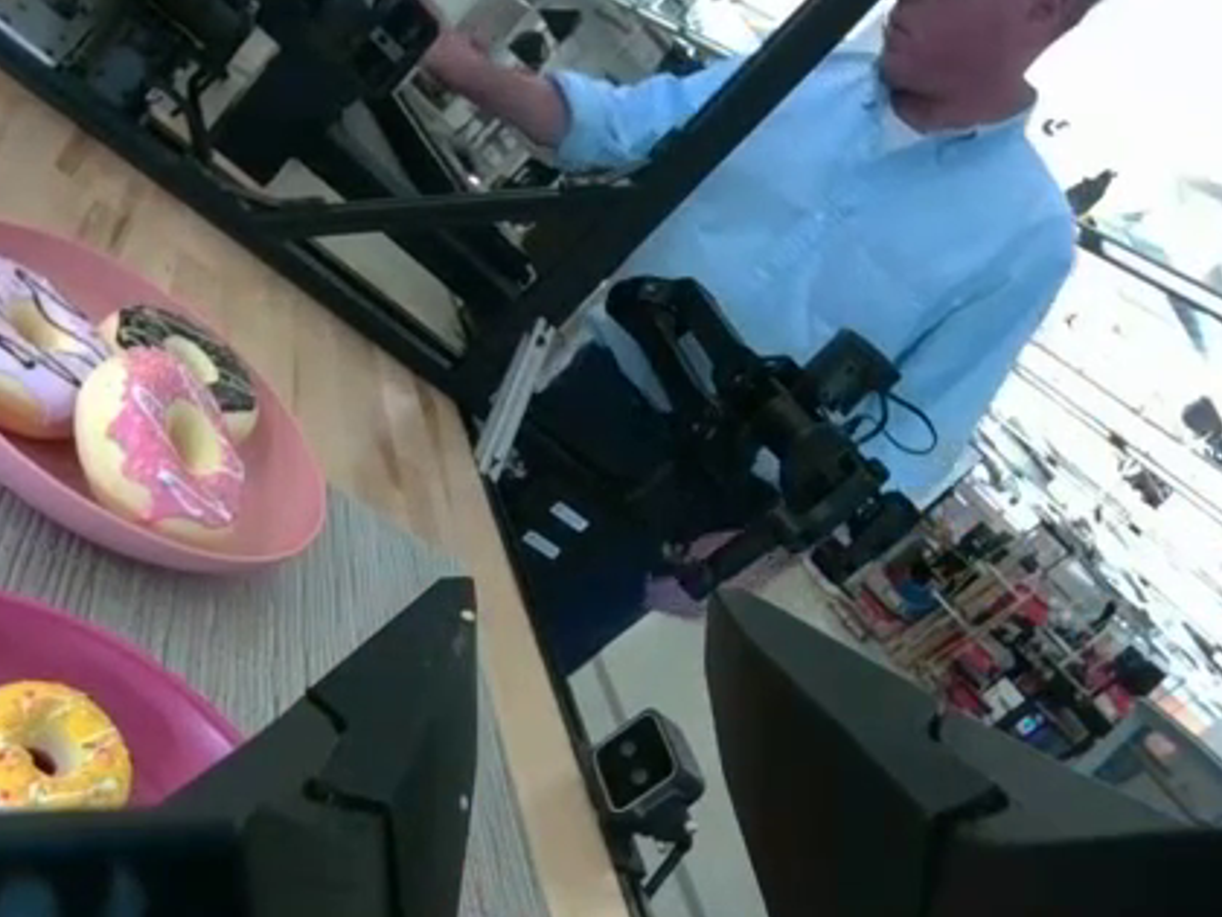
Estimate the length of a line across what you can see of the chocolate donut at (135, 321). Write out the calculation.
Real span ≈ 7.9 cm
Edge pixels: (124, 309), (257, 412)
Span in the image = √((257 - 124)² + (412 - 309)²) = 168 px
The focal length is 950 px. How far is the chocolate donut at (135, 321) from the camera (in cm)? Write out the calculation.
Distance from the camera = focal length · real span / span in the image = 950 · 7.9 / 168 = 44.7 cm
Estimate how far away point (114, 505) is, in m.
0.34
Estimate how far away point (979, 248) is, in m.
0.80
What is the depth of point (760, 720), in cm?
8.8
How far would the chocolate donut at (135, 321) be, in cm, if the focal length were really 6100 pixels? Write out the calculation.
Distance from the camera = focal length · real span / span in the image = 6100 · 7.9 / 168 = 286.8 cm
